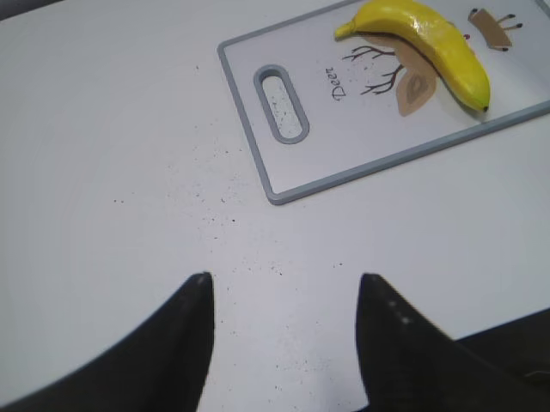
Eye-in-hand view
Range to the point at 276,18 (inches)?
About 20.8 inches from the camera.
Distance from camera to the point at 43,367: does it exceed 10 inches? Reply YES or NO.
YES.
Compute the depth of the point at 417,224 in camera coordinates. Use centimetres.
The point at 417,224 sits about 39.2 centimetres away.
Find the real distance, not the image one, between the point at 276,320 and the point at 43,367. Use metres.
The distance is about 0.215 metres.
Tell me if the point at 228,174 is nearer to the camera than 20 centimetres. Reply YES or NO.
NO.
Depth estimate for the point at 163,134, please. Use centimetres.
Its depth is about 47.8 centimetres.
